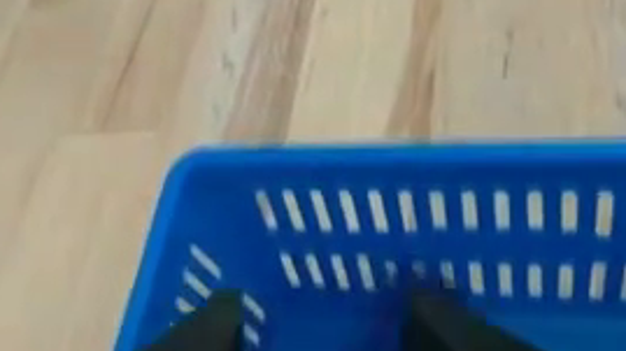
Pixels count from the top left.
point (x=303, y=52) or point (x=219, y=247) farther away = point (x=303, y=52)
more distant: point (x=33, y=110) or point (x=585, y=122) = point (x=33, y=110)
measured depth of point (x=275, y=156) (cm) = 17.4
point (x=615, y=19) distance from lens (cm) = 24.8
